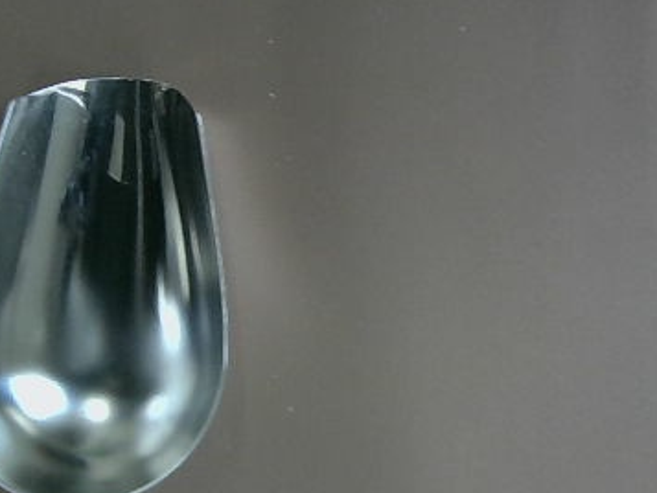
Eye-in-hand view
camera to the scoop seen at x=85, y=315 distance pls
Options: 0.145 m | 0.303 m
0.303 m

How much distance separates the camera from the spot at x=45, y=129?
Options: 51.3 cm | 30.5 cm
30.5 cm

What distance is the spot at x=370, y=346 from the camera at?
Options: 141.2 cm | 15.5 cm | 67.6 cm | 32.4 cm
32.4 cm

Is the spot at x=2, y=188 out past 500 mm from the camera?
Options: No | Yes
No

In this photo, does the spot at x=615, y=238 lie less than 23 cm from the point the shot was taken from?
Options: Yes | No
No

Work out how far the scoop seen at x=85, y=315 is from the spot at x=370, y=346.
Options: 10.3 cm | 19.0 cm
10.3 cm

